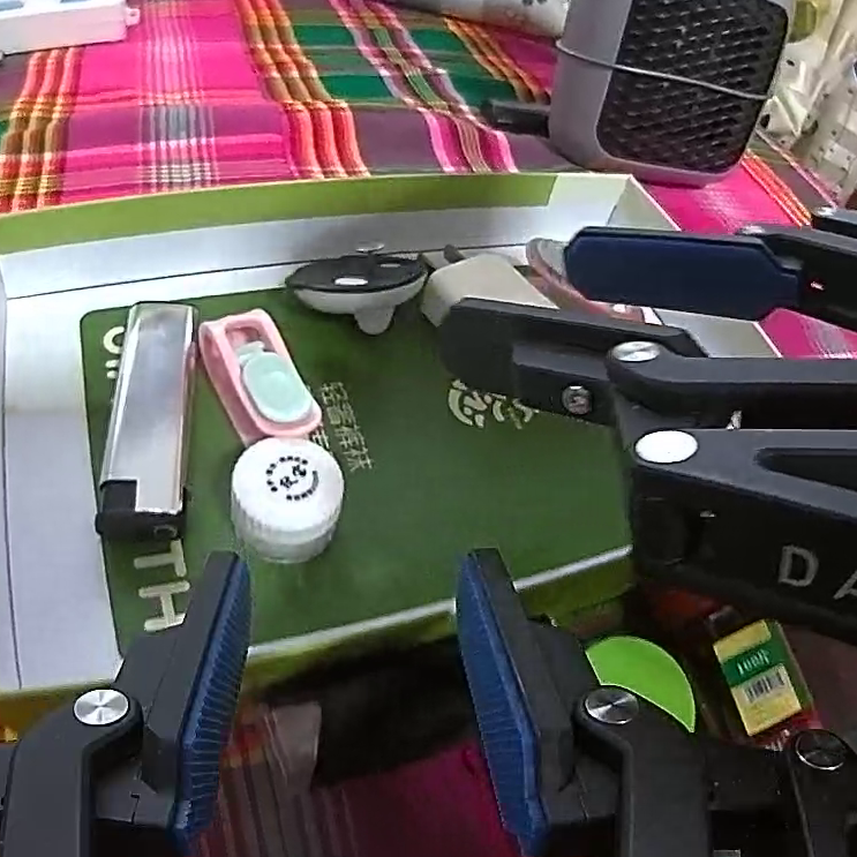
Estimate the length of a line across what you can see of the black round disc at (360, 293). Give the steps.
Actual size ≈ 4.0 cm
Edges: (291, 293), (420, 293)
Size in the image = 420 - 291 = 129 px
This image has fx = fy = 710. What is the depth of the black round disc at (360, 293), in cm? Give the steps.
Distance from the camera = focal length × actual size / size in the image = 710 × 4.0 / 129 = 22.0 cm
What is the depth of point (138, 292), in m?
0.226
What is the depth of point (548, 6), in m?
0.421
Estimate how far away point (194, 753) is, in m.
0.075
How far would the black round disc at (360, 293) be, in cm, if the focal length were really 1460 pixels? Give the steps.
Distance from the camera = focal length × actual size / size in the image = 1460 × 4.0 / 129 = 45.3 cm
